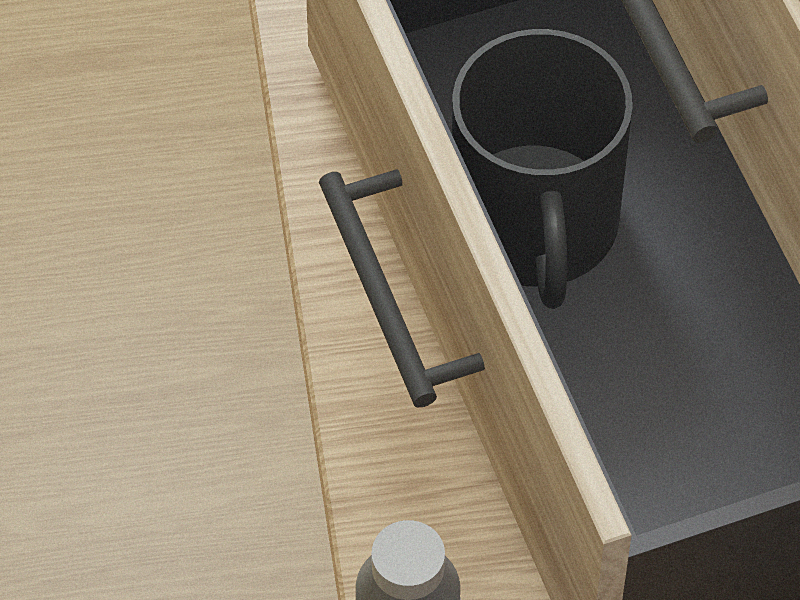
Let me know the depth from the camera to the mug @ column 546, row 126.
1.4 m
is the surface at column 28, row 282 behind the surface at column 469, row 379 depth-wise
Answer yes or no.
yes
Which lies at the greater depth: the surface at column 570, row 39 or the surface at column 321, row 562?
the surface at column 321, row 562
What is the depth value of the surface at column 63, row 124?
2.5 m
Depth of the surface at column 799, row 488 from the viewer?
1.2 m
